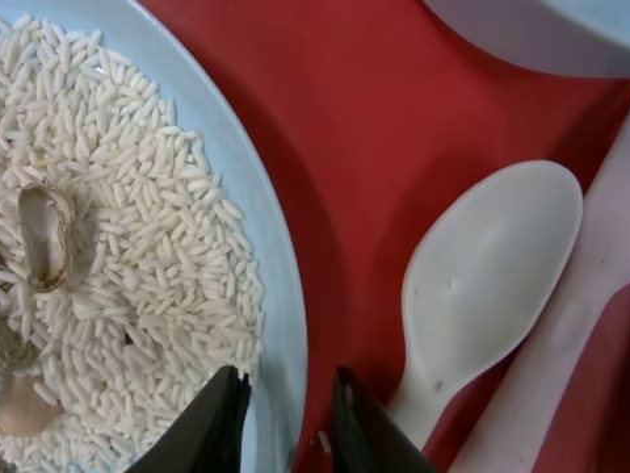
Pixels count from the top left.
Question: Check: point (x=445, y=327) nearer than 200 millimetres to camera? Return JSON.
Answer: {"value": true}

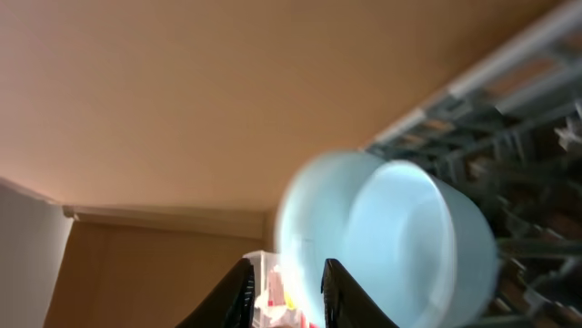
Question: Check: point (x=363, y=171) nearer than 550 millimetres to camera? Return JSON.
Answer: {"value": true}

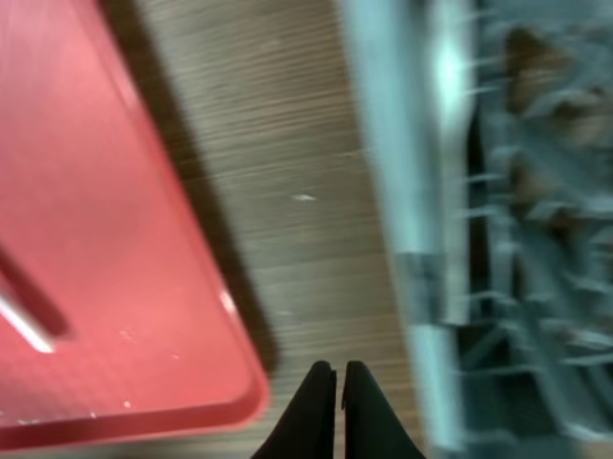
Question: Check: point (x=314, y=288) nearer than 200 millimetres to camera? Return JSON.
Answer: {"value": false}

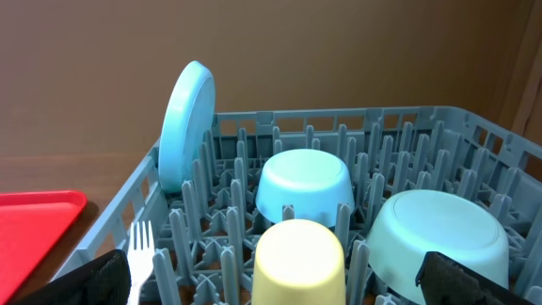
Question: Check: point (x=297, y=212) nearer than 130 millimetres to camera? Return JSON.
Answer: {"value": false}

